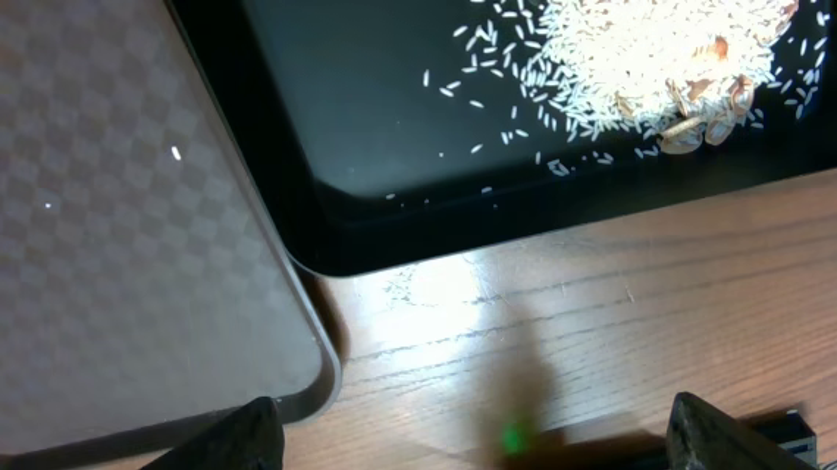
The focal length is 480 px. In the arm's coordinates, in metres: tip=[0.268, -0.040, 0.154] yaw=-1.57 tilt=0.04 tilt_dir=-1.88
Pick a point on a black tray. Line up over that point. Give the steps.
Black tray: at (350, 50)
Going straight down, the gripper lands at: (456, 191)
Gap right in the image ≈ -0.048 m
Gap up in the image ≈ 0.067 m
Image right, in the arm's axes = (cos(yaw), sin(yaw)) = (cos(-1.57), sin(-1.57)) = (0.001, -1.000)
Image up, in the arm's axes = (-sin(yaw), cos(yaw)) = (1.000, 0.001)
Move = gap right × image right + gap up × image up = -0.048 × (0.001, -1.000) + 0.067 × (1.000, 0.001) = (0.067, 0.048) m
Target = tip + move = (0.268, -0.040) + (0.067, 0.048) = (0.335, 0.008) m
Length of the move = √(0.067² + 0.048²) = 0.082 m
Lined up to begin with (within 0.02 m)? 0.082 ≥ 0.02, so no
